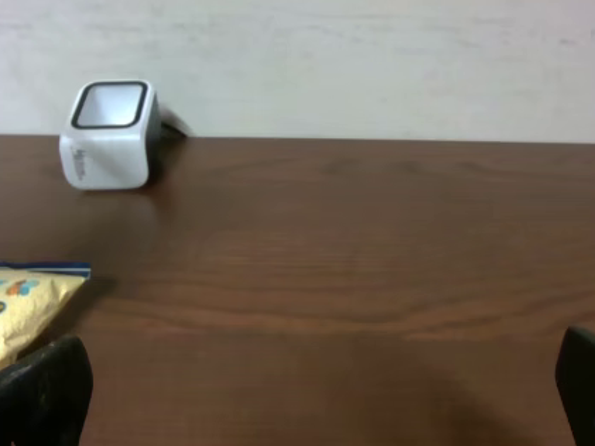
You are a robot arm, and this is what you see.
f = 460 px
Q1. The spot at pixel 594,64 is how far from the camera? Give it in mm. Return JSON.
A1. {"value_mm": 517}

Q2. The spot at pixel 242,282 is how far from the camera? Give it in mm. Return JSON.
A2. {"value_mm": 363}

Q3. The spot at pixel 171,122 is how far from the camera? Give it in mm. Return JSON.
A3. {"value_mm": 593}

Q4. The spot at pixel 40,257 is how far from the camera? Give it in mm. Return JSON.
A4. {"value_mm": 396}

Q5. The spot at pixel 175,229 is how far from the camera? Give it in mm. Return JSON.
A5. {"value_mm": 429}

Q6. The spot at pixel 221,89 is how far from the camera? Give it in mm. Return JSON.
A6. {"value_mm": 564}

